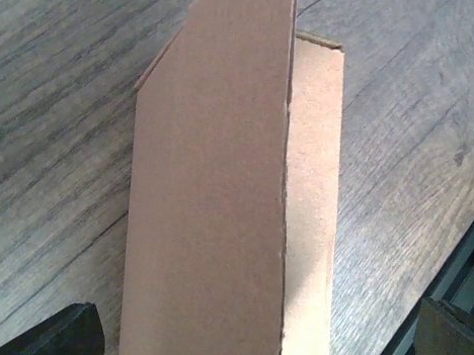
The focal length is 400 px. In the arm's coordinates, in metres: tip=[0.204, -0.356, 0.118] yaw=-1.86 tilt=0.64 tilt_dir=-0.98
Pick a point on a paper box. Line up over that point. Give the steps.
Paper box: at (225, 328)
Where the gripper would land: (162, 259)
Gap right in the image: about -0.012 m, ignoring height (the point only appears right of the landing spot because of the viewpoint)
Gap up in the image: about 0.004 m
Image right, in the arm's axes = (cos(yaw), sin(yaw)) = (cos(-1.86), sin(-1.86)) = (-0.285, -0.958)
Image up, in the arm's axes = (-sin(yaw), cos(yaw)) = (0.958, -0.285)
Move = gap right * image right + gap up * image up = -0.012 * (-0.285, -0.958) + 0.004 * (0.958, -0.285) = (0.007, 0.010) m
Target = tip + move = (0.204, -0.356) + (0.007, 0.010) = (0.211, -0.346) m
Length of the move = sqrt(0.007^2 + 0.010^2) = 0.012 m
Lined up already (within 0.02 m)? 0.012 < 0.02, so yes
